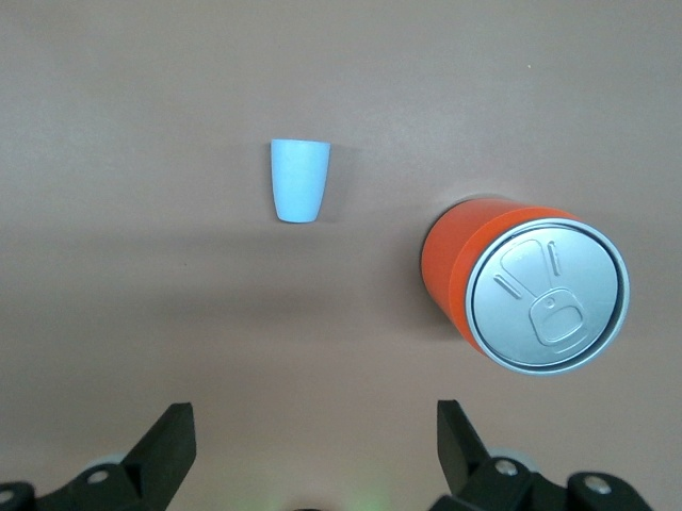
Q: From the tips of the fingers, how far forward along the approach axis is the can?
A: about 0.244 m
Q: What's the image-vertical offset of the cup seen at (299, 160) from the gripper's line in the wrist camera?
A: 0.139 m up
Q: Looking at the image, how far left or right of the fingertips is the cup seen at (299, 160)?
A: 0.041 m to the left
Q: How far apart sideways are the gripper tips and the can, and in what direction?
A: 0.199 m to the right
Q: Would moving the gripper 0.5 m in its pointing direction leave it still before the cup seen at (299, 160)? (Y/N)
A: N
